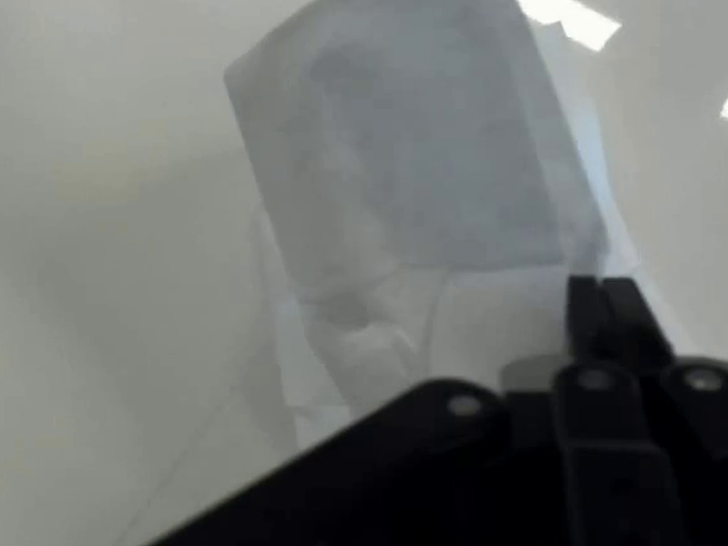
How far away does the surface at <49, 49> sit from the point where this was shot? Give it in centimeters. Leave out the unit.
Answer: 30.7
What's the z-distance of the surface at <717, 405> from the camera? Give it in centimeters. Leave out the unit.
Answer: 12.0
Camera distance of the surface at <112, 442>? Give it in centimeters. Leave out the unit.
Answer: 26.2
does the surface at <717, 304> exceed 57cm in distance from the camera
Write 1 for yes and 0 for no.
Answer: 0
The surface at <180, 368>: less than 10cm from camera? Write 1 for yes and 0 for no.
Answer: 0
